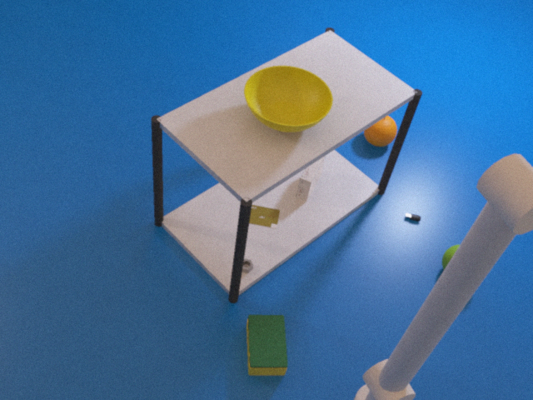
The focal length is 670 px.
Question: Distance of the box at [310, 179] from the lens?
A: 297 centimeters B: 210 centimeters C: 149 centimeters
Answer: C: 149 centimeters

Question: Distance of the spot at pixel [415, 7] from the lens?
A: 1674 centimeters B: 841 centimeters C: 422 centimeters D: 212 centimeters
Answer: D: 212 centimeters

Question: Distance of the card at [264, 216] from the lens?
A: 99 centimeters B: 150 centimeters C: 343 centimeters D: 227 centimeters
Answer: B: 150 centimeters

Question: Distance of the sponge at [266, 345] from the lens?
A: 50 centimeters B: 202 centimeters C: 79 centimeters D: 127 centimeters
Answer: D: 127 centimeters

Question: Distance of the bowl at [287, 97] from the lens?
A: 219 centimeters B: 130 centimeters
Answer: B: 130 centimeters

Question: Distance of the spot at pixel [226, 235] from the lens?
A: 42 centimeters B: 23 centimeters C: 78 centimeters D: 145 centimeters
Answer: D: 145 centimeters

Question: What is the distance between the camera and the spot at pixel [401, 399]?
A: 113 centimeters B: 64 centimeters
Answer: A: 113 centimeters

